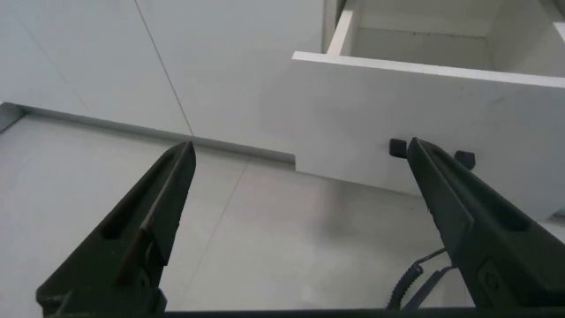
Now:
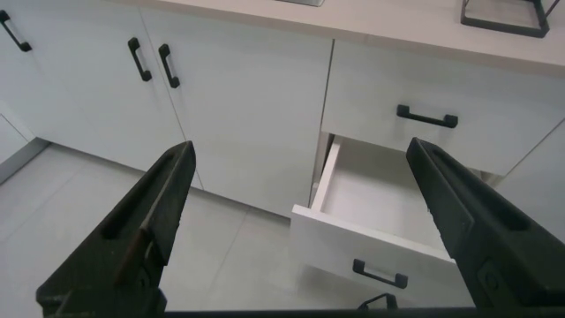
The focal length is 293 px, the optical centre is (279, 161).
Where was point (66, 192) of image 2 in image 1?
[42, 159]
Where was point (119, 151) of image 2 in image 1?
[92, 98]
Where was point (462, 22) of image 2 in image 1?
out of view
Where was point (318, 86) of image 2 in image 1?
out of view
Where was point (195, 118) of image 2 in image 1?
[164, 15]
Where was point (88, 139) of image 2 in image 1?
[56, 88]
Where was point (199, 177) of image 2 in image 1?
[185, 116]
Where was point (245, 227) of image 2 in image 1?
[247, 178]
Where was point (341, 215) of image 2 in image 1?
hidden
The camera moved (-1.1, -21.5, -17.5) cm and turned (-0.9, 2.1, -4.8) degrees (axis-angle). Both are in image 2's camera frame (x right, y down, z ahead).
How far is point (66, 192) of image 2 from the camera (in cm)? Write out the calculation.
Same point in image 1: (42, 159)
Lens distortion: small
Corrected for the turn = (42, 159) rotated by (0.9, -2.1, 4.8) degrees = (25, 133)
Disparity in y = 133 - 192 = -59 px
Pixels from centre = 133 - 161 = -28 px
Depth = (focal length * move down - pixels from centre * move ahead) / disparity = (293 * (-21.5) - (-28) * (-17.5)) / (-59) = (-6299.5 - 490) / (-59) = -6789.5 / (-59) = 115.1 cm
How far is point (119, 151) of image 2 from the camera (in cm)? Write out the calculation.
Same point in image 1: (92, 98)
Lens distortion: small
Corrected for the turn = (92, 98) rotated by (0.9, -2.1, 4.8) degrees = (82, 75)
Disparity in y = 75 - 151 = -76 px
Pixels from centre = 75 - 161 = -86 px
Depth = (focal length * move down - pixels from centre * move ahead) / disparity = (293 * (-21.5) - (-86) * (-17.5)) / (-76) = (-6299.5 - 1505) / (-76) = -7804.5 / (-76) = 102.7 cm
